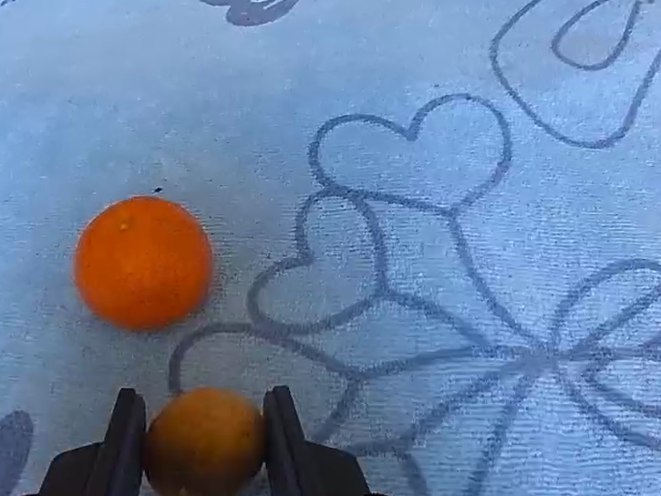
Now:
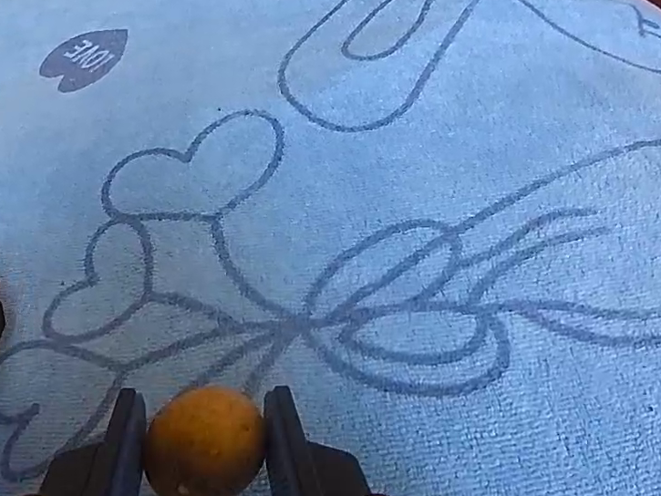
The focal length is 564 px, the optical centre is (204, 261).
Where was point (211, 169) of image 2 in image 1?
[439, 154]
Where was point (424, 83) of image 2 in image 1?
[638, 109]
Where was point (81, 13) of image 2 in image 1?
out of view
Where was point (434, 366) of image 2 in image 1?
out of view
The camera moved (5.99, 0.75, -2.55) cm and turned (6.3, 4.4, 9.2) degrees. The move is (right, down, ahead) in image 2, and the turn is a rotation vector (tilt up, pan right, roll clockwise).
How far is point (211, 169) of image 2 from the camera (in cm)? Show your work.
In image 1: (439, 154)
Lens distortion: too large to triangulate
Depth ≈ 21.8 cm
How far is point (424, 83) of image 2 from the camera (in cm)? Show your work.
In image 1: (638, 109)
Lens distortion: too large to triangulate
Depth ≈ 22.1 cm
